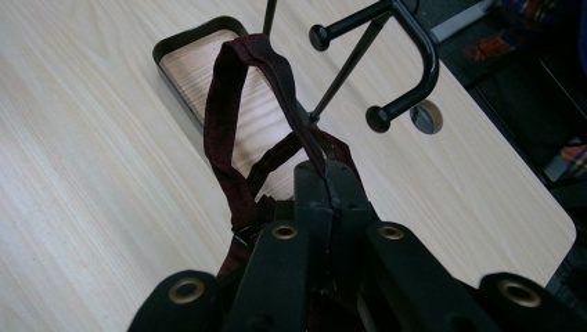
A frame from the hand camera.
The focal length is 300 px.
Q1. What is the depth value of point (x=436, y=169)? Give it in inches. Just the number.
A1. 14.6

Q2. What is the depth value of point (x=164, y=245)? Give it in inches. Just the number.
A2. 10.7

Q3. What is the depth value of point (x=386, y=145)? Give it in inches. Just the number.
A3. 14.2

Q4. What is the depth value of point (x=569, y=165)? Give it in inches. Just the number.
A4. 32.5

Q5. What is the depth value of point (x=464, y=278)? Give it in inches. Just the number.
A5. 13.4

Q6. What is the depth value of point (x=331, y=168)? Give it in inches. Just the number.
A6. 4.3

